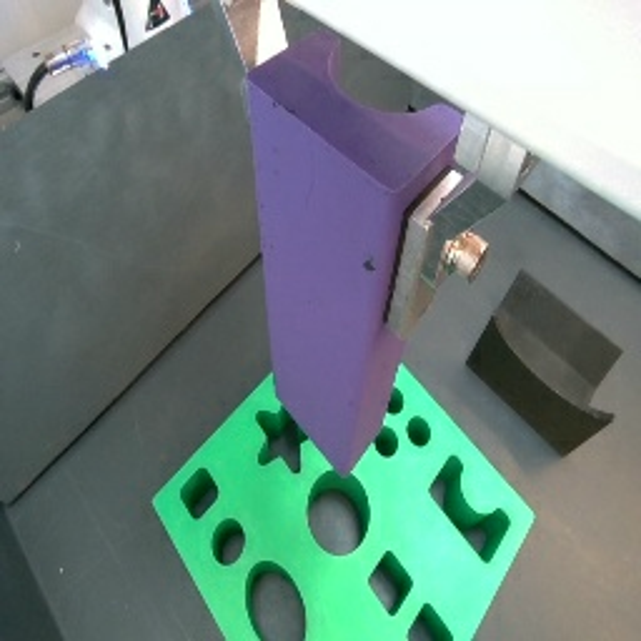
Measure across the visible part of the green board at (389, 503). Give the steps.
Actual size ≈ 30.8 cm
Endpoints: (153, 503), (524, 503)
Size in pixels = 524 - 153 = 371 px
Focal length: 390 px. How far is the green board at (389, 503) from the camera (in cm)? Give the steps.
Distance = focal length × actual size / size in pixels = 390 × 30.8 / 371 = 32.4 cm
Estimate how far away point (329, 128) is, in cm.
11.5
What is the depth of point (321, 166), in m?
0.118
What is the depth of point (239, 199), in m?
0.465
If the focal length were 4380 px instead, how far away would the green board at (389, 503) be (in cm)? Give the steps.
Distance = focal length × actual size / size in pixels = 4380 × 30.8 / 371 = 363.6 cm
